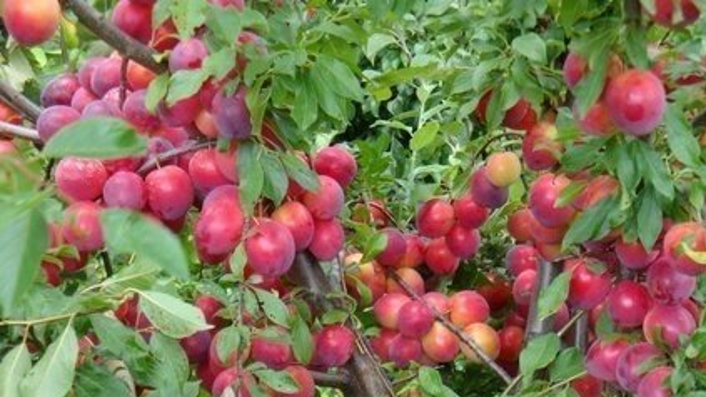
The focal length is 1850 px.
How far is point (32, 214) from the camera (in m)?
0.980
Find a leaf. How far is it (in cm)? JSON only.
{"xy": [97, 140], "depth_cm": 100.7}
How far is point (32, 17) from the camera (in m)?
1.500
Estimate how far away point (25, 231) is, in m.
0.977
